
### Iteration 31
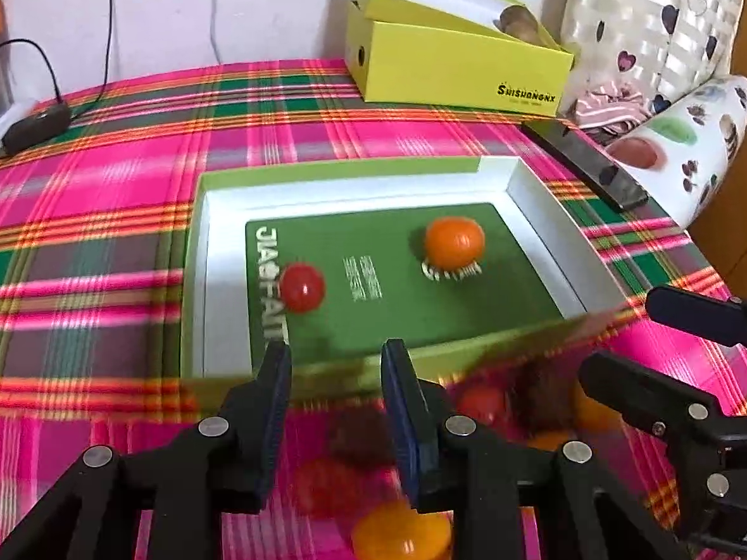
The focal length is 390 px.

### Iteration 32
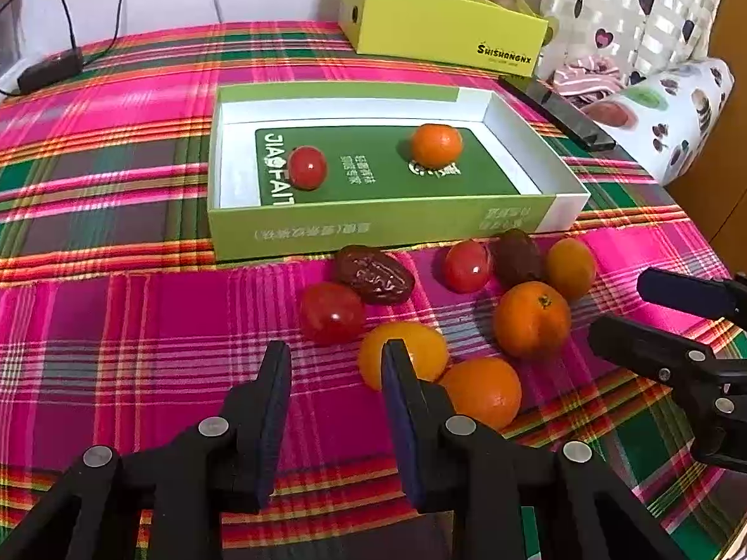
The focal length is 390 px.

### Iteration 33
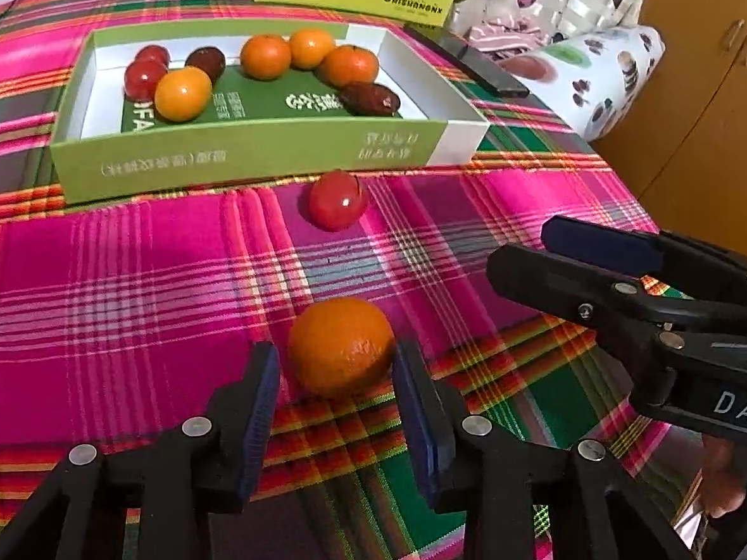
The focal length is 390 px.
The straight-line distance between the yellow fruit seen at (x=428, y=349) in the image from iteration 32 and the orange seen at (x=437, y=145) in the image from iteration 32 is 158 millimetres.
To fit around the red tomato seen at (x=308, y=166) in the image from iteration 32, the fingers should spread 25 millimetres.
